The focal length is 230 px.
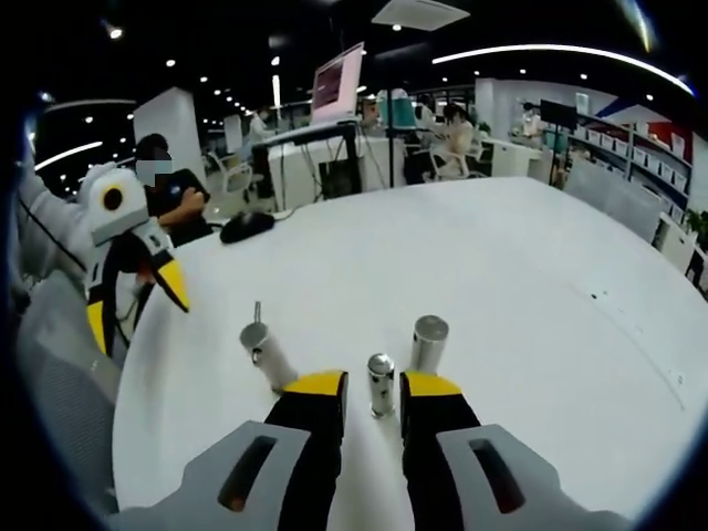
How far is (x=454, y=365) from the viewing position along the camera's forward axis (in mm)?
164

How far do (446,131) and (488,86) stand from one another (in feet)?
13.044

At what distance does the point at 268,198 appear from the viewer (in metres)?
2.898

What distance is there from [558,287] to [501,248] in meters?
0.105

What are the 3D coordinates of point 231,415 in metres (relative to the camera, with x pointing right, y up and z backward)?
(-0.102, -0.112, -0.132)

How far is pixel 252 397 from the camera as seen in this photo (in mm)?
147

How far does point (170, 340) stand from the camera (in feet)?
0.620

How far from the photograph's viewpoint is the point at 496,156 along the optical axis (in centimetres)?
266.6

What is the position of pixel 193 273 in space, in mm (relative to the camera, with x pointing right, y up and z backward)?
(-272, -7, -299)

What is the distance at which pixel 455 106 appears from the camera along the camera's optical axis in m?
1.648

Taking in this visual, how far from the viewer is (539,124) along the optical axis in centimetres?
260.3

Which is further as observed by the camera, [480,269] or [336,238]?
[336,238]

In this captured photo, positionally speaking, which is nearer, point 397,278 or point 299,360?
point 299,360

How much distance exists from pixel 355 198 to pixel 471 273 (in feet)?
1.070

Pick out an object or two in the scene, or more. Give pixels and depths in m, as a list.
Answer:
- stand (429, 345): 0.117 m
- short silver upright pin (381, 381): 0.104 m

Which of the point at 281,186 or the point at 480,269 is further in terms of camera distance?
the point at 281,186

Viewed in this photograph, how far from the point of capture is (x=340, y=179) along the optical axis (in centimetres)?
227.4

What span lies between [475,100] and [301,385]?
242.78 inches
